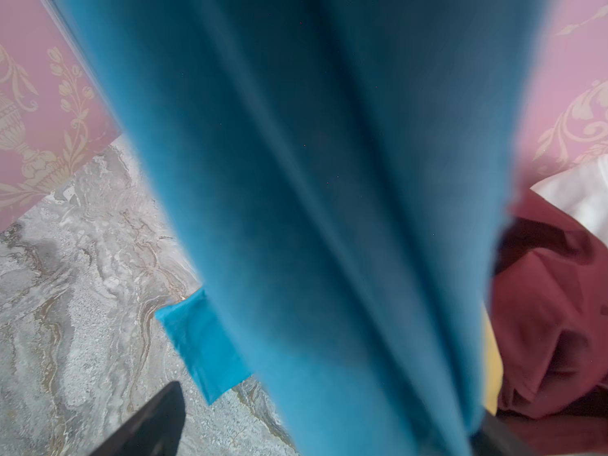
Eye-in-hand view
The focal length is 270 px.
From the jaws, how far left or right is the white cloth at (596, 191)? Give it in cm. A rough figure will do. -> right by 25 centimetres
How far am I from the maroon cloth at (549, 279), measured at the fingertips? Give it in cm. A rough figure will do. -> 15 centimetres
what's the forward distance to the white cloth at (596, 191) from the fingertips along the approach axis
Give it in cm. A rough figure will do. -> 16 centimetres
